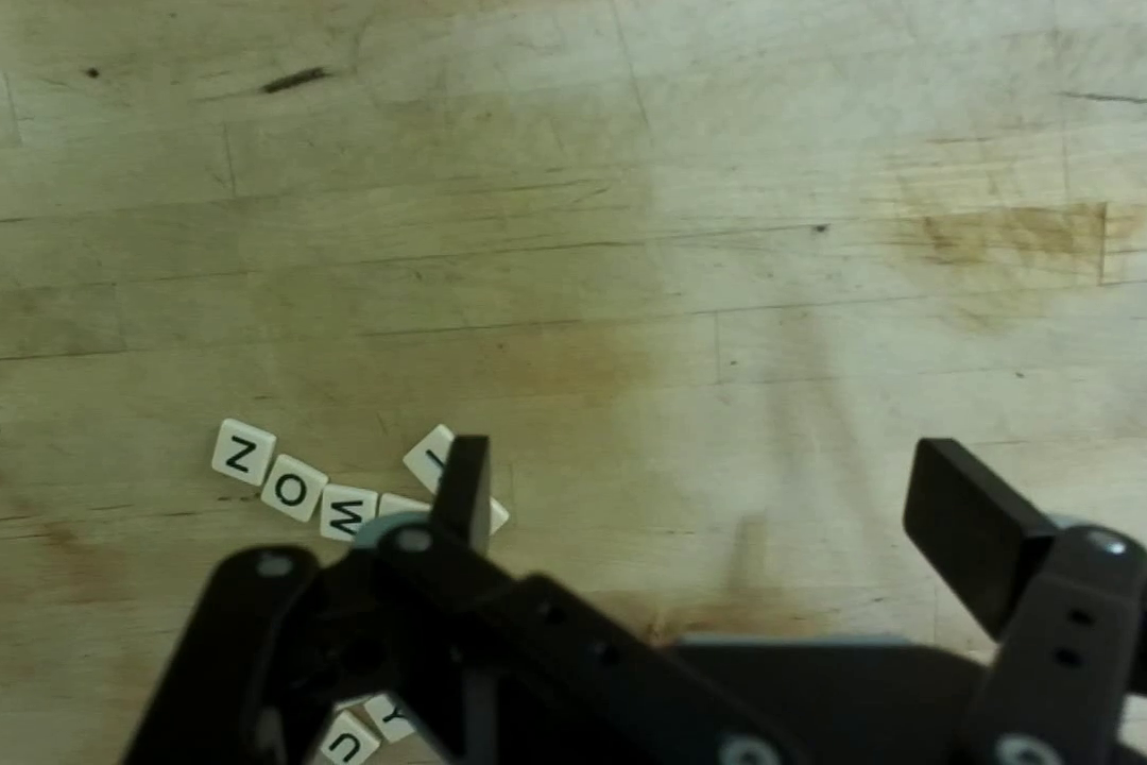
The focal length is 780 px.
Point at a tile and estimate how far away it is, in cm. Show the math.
Position in the image: (243, 447)
Opposite edges: (216, 443), (269, 460)
Apparent span = sqrt((269 - 216)^2 + (460 - 443)^2) = 56 px
Physical span ≈ 1.9 cm
Depth = focal length * physical span / apparent span = 780 * 1.9 / 56 = 26.5 cm
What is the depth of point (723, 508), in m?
0.253
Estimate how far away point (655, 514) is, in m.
0.256
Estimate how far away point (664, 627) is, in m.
0.265
